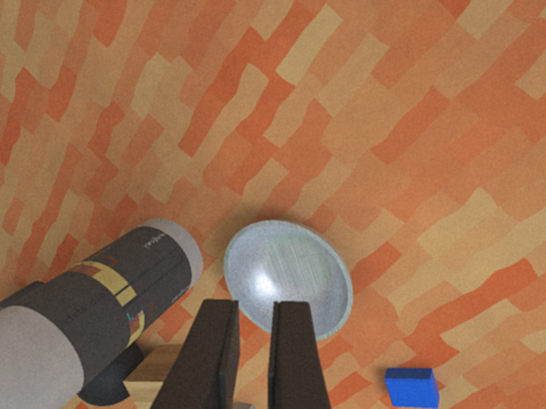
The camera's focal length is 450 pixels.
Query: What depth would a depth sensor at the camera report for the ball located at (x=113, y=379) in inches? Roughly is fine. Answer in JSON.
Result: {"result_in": 15}
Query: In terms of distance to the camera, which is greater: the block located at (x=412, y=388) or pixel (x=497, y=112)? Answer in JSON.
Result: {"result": "block located at (x=412, y=388)"}
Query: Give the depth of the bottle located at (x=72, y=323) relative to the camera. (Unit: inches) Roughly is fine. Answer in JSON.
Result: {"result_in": 10}
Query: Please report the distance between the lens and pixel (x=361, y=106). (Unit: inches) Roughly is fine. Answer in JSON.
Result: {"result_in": 10}
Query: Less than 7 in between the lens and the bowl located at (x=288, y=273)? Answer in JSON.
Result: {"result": false}
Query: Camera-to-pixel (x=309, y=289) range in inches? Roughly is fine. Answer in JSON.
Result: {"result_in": 12}
